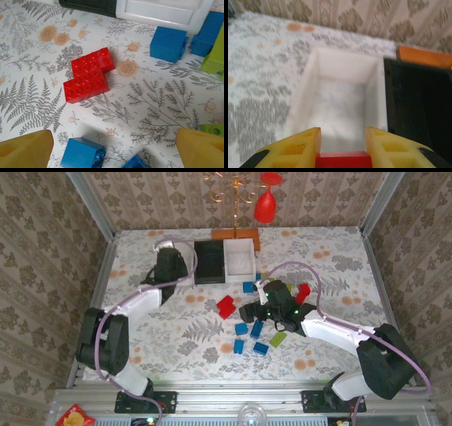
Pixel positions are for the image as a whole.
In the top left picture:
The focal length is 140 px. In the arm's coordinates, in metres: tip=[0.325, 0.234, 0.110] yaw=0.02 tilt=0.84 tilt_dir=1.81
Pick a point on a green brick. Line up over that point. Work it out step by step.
Green brick: pixel (214, 58)
Going straight down, the gripper lands at: (131, 136)
Error right in the image ≈ 0.105 m
Error up in the image ≈ 0.082 m
Image right, in the arm's axes = (cos(yaw), sin(yaw)) = (cos(0.02), sin(0.02)) = (1.000, 0.020)
Image up, in the arm's axes = (-sin(yaw), cos(yaw)) = (-0.020, 1.000)
Move = error right × image right + error up × image up = 0.105 × (1.000, 0.020) + 0.082 × (-0.020, 1.000) = (0.103, 0.084) m
Target = tip + move = (0.325, 0.234) + (0.103, 0.084) = (0.428, 0.318) m
Distance to move = √(0.103² + 0.084²) = 0.133 m
Lined up before the move (within 0.02 m)? 0.133 ≥ 0.02, so no
